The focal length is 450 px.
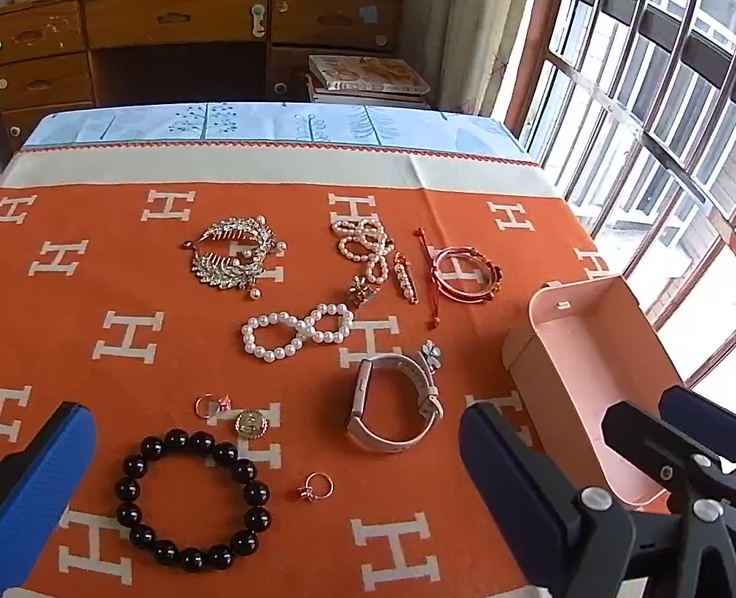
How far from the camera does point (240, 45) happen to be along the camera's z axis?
1.022m

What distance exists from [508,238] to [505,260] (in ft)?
0.110

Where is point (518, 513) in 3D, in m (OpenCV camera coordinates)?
(0.034, 0.046, 0.086)

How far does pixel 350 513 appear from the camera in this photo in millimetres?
243

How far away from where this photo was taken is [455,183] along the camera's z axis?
0.482 m

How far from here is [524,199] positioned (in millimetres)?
489

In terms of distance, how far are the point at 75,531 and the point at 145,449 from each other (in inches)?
2.76

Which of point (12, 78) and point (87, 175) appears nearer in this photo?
point (87, 175)

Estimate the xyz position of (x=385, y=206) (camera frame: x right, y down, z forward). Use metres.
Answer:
(0.019, -0.090, 0.432)

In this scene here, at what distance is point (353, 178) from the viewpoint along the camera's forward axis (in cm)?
45.4

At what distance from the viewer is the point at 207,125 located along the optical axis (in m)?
0.483

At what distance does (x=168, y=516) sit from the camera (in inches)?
8.51

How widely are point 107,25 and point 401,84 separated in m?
0.769

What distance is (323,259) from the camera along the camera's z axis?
37.0 centimetres

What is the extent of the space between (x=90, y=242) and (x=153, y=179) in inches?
4.01

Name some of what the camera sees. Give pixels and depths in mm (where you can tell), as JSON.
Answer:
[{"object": "small ring", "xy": [315, 486]}, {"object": "red cord bracelet", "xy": [465, 271]}, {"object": "black bead bracelet", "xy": [128, 490]}, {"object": "orange cloth", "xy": [57, 366], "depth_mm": 255}, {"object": "wooden desk", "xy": [181, 17], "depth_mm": 889}, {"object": "pearl figure-eight bracelet", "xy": [307, 328]}]

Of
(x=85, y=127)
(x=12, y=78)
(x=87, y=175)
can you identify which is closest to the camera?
(x=87, y=175)
